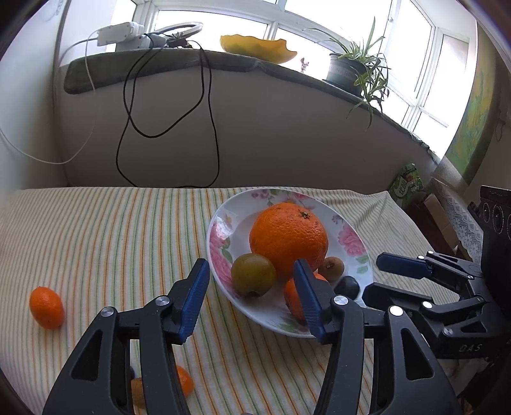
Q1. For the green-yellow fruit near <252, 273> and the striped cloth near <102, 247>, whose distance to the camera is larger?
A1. The striped cloth

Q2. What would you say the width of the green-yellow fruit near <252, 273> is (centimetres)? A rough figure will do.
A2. About 3 cm

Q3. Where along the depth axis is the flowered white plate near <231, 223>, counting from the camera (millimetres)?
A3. About 198 mm

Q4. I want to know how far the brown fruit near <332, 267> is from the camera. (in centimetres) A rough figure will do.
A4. About 18 cm

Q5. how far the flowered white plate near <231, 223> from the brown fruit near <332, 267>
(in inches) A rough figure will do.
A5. About 4 in

